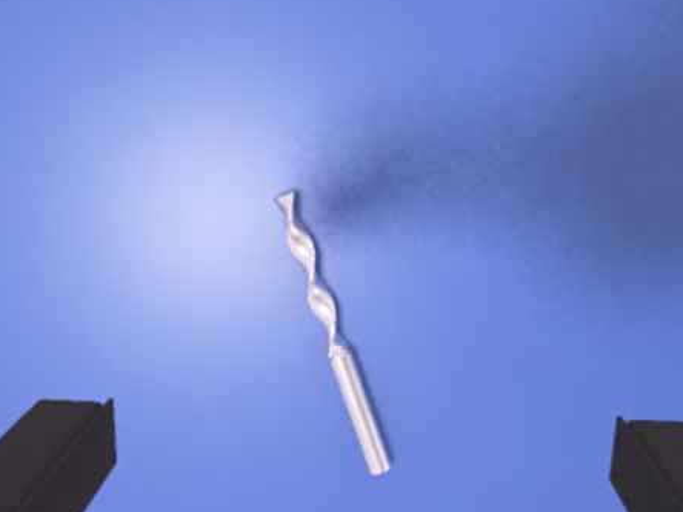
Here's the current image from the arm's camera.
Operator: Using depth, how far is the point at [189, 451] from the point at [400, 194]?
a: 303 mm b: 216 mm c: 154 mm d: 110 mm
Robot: d
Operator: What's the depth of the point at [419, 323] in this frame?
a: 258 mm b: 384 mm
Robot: a
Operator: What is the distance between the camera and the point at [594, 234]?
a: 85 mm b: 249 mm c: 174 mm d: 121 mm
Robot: b
